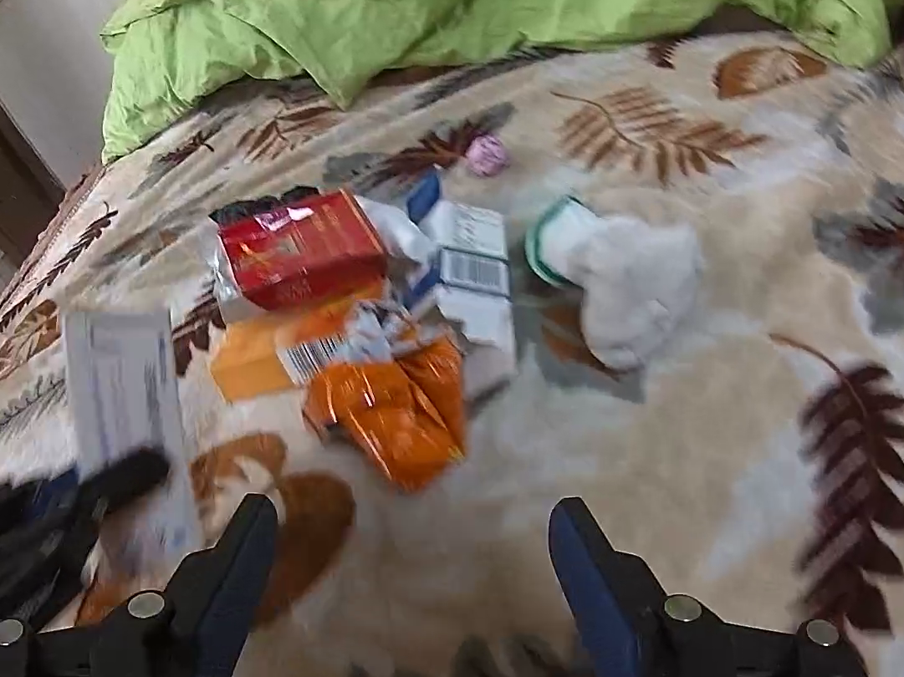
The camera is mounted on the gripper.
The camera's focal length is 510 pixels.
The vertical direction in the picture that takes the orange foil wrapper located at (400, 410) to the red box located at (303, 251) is up.
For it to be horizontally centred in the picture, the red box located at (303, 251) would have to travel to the right.
